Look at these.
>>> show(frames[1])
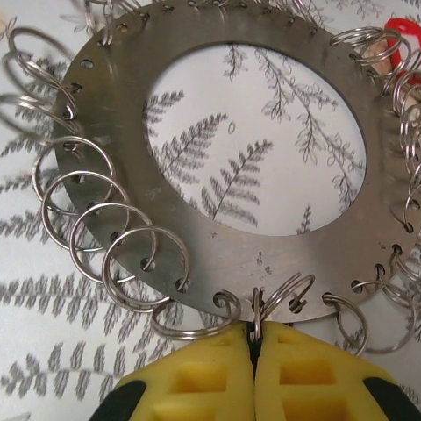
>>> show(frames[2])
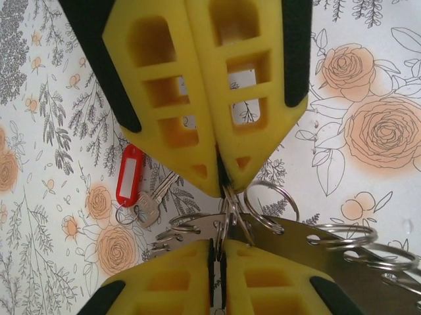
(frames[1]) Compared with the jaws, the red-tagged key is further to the right in the image.
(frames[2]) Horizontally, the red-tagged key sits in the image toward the left.
